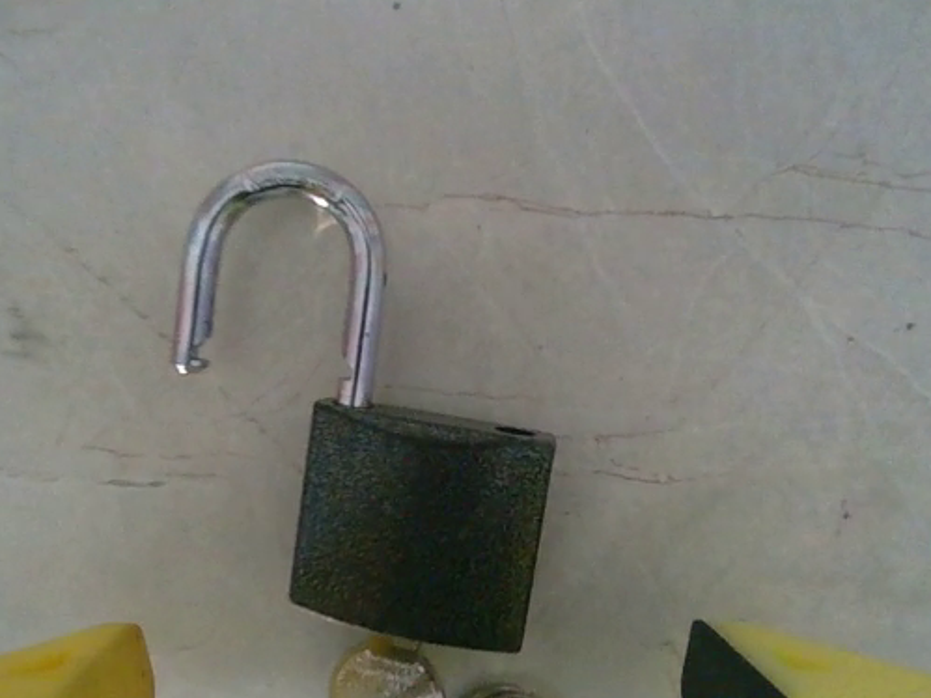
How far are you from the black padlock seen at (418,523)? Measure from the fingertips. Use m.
About 0.017 metres from the black padlock seen at (418,523).
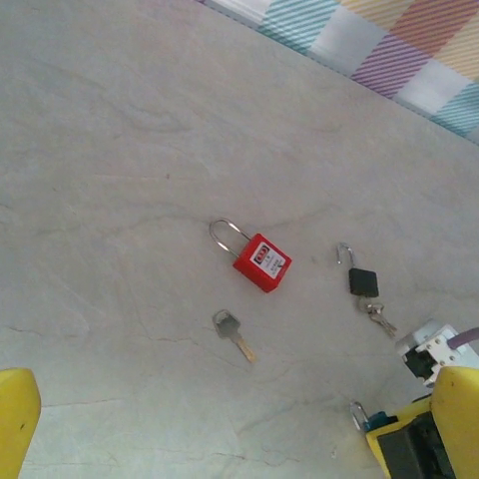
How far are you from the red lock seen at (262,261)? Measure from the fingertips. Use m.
About 0.286 metres from the red lock seen at (262,261).
